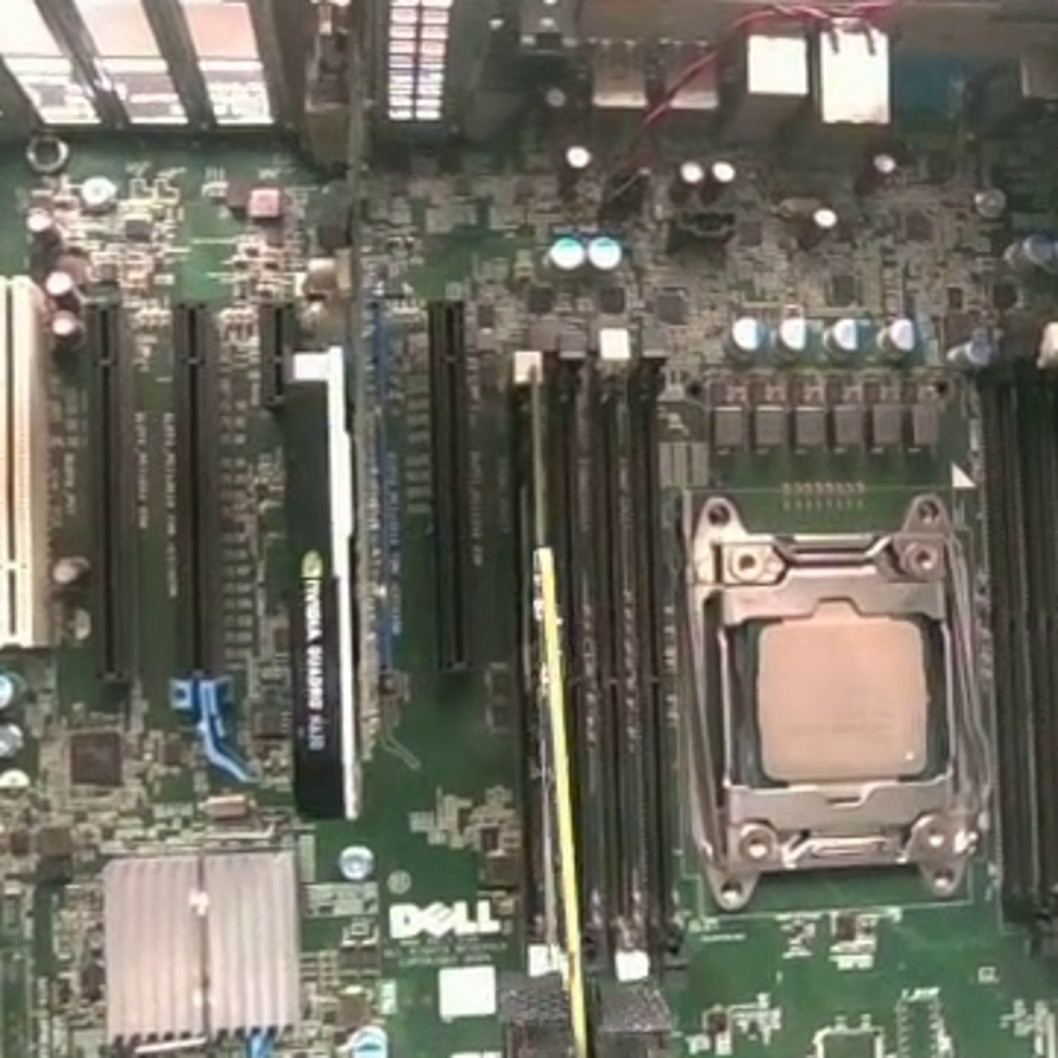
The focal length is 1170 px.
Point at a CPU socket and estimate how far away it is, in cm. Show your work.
Position in the image: (833, 742)
Opposite edges: (821, 539), (844, 869)
Apparent size = √((844 − 821)² + (869 − 539)²) = 331 px
Real size ≈ 8.3 cm
Depth = focal length × real size ÷ apparent size = 1170 × 8.3 ÷ 331 = 29.3 cm
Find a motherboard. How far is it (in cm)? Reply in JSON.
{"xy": [482, 575], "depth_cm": 28.9}
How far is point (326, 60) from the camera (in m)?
0.224
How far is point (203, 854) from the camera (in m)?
0.274
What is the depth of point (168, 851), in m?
0.278
